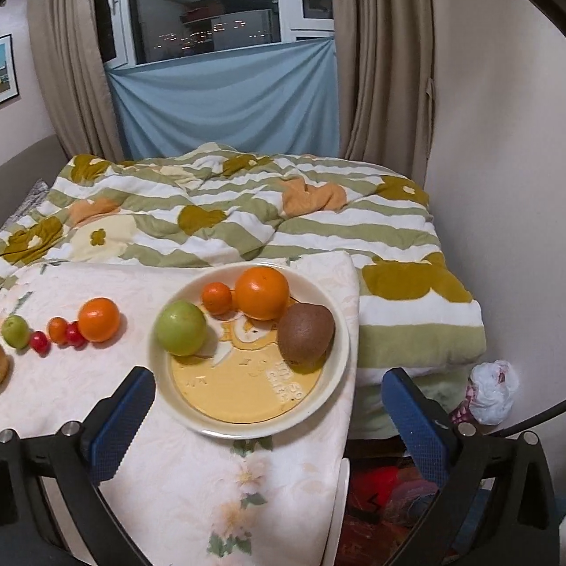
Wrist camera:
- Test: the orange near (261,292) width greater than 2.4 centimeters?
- Yep
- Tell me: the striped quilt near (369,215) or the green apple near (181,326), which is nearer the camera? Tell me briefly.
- Closer: the green apple
